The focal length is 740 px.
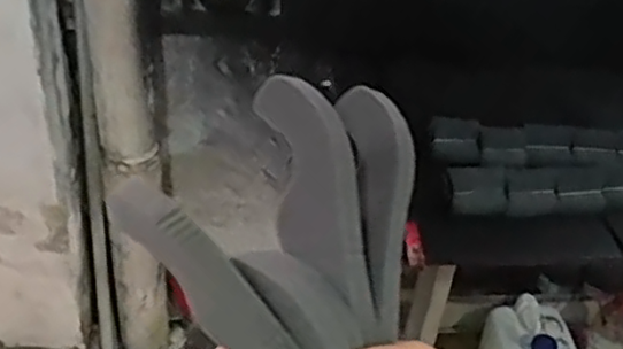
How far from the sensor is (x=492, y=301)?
1657 mm

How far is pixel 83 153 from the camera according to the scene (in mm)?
1481

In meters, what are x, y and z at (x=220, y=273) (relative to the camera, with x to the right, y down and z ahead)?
(-0.042, 0.046, 0.355)

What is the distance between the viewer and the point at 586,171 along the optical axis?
3.616 ft

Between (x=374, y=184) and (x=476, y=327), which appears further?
(x=476, y=327)

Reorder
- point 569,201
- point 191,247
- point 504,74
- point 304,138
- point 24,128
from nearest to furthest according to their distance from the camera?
1. point 191,247
2. point 304,138
3. point 569,201
4. point 24,128
5. point 504,74

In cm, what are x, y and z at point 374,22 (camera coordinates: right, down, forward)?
(12.1, -29.3, 141.0)

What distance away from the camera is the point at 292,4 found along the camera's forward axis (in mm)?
1356

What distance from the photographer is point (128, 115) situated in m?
1.352

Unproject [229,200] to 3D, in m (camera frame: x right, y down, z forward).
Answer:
(-0.180, 0.056, 1.670)

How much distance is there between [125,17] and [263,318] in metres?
0.981

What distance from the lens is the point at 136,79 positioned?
4.313 ft

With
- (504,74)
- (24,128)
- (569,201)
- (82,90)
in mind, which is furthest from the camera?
(504,74)

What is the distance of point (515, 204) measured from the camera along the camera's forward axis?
1.081 m

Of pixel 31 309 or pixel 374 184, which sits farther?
pixel 31 309

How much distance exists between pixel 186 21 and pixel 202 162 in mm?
336

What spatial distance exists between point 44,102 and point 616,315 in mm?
1237

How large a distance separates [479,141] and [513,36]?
0.398 meters

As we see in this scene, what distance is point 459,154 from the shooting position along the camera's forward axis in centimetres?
118.4

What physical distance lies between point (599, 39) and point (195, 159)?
0.942 m

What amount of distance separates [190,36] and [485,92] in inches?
25.48

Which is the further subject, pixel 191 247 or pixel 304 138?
pixel 304 138

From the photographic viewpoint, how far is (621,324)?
1.605 m
